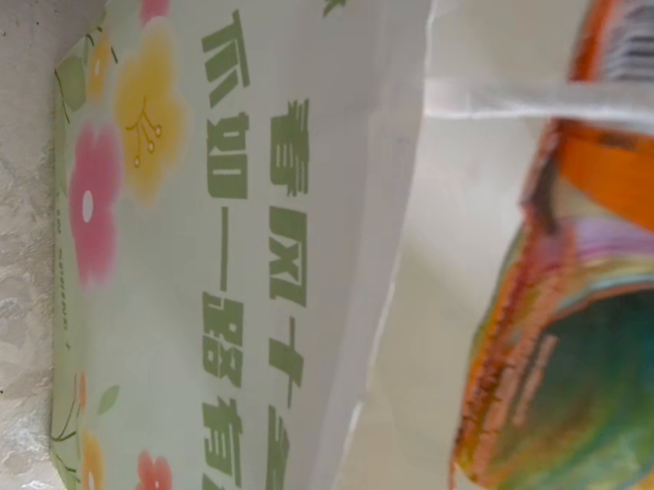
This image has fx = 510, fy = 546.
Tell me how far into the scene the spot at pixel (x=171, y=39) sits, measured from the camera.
approximately 14.7 centimeters
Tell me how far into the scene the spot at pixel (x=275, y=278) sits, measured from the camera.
approximately 10.1 centimeters
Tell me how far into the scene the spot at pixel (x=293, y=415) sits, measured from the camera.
approximately 9.3 centimeters
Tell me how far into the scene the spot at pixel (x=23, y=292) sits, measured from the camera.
approximately 27.1 centimeters
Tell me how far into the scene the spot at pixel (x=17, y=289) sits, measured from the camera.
approximately 26.9 centimeters
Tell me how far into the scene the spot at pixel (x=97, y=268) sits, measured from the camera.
approximately 18.3 centimeters
